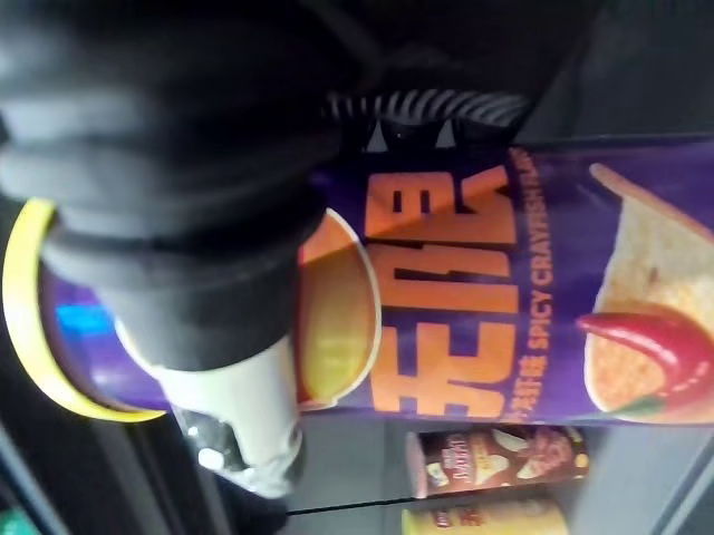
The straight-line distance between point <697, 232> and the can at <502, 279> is 4.0cm.
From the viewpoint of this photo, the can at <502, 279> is 7.3cm away.
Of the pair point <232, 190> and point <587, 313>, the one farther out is point <587, 313>.
